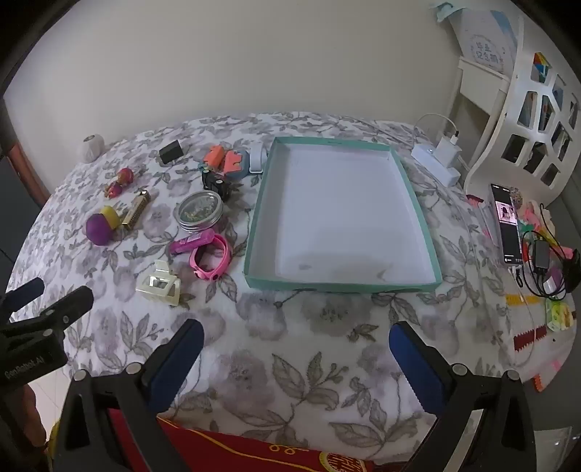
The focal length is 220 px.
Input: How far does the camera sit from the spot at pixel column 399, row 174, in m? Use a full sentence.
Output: The z-distance from the camera to the spot at pixel column 399, row 174 is 0.341 metres.
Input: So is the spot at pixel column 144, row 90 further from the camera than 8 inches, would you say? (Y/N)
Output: Y.
